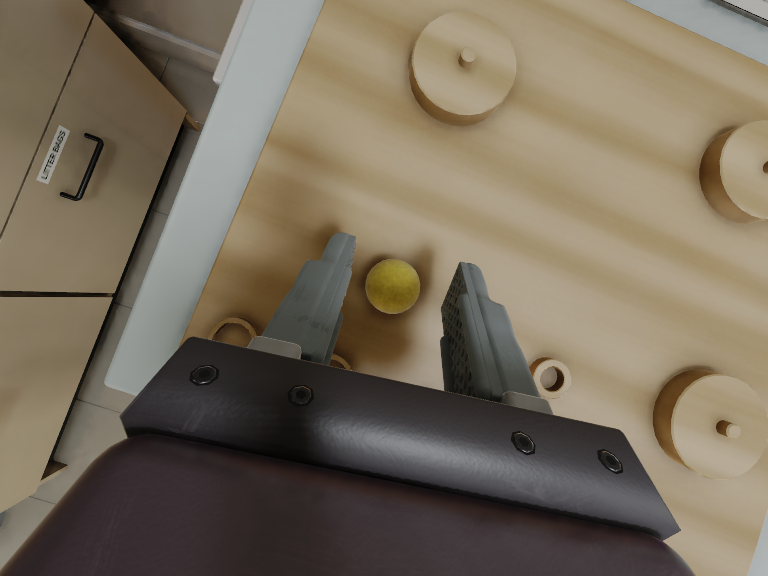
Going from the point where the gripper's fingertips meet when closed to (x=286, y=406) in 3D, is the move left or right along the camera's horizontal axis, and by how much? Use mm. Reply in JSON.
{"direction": "left", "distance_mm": 25}

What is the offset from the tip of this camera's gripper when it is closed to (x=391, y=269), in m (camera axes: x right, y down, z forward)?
(-0.004, -0.003, 0.016)

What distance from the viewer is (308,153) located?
200mm

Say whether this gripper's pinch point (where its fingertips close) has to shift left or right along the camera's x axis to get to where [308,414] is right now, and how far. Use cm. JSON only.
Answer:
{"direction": "left", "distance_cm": 2.1}

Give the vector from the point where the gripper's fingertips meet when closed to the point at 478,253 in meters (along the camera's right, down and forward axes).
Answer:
(0.052, -0.015, 0.052)

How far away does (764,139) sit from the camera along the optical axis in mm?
205

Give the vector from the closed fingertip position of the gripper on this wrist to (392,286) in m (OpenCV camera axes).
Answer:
(-0.004, 0.006, 0.014)

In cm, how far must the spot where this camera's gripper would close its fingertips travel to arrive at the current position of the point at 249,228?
10.4

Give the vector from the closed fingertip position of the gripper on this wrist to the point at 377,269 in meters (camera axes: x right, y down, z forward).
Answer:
(-0.012, -0.003, 0.020)

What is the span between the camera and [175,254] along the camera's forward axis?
200mm

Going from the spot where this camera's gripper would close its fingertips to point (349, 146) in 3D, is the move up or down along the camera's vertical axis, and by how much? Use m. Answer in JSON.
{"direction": "up", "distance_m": 0.082}

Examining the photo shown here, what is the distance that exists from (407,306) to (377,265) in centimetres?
2.7

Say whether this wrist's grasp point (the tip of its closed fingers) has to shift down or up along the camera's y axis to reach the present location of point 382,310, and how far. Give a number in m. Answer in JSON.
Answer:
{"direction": "down", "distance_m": 0.019}

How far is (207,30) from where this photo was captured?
847mm

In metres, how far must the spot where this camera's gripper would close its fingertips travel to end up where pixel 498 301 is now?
0.084

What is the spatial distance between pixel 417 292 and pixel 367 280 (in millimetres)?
28

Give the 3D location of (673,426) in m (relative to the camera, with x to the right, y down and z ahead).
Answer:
(0.174, 0.083, 0.195)

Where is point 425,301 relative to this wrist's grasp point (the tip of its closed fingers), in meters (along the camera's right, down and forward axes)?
(0.018, 0.015, 0.048)

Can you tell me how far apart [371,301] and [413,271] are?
0.092 ft

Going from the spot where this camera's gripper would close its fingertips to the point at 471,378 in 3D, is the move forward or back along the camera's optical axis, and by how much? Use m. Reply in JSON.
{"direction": "back", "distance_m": 0.054}
